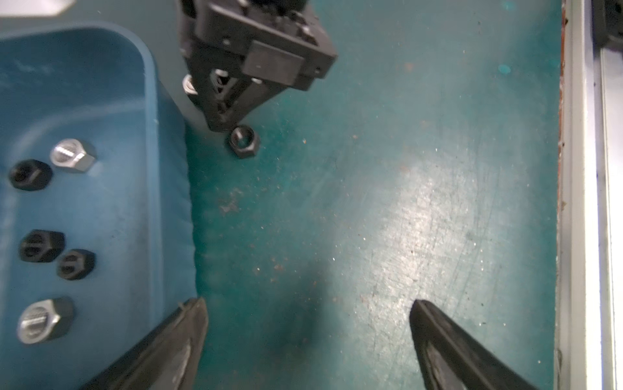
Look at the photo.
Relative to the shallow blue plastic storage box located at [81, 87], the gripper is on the right.
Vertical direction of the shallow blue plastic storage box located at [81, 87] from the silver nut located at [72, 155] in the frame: up
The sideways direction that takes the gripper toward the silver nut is left.
